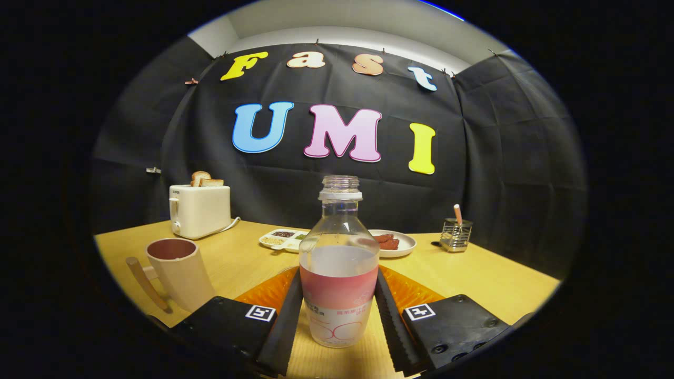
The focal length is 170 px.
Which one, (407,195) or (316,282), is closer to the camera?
(316,282)

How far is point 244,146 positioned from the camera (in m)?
0.70

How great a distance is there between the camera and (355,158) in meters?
0.74

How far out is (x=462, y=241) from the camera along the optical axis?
0.40 m

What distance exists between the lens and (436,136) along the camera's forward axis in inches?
31.16

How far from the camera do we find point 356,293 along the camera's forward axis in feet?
0.33

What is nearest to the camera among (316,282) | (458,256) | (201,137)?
(316,282)

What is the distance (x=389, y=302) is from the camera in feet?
0.27

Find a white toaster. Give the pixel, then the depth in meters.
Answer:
(200,210), 0.368 meters

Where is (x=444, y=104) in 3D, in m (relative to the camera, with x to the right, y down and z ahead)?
(0.656, -0.673, 0.805)

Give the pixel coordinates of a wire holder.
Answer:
(455, 234)

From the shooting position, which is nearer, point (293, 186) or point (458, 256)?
point (458, 256)

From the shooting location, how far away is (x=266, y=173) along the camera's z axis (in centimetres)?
71.0

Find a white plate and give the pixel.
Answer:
[406, 246]

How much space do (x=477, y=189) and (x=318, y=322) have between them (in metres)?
1.03

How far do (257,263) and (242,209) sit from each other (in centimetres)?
53.8

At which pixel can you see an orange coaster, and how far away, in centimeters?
(266, 290), 9.3 centimeters

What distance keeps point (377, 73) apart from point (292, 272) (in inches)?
44.23

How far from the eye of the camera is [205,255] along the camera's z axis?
0.27 metres

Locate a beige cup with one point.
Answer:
(179, 273)

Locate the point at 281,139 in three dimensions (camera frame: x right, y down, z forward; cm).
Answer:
(-27.3, -29.3, 70.9)

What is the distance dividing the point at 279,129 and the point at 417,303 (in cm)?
83.0

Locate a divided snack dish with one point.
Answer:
(283, 239)
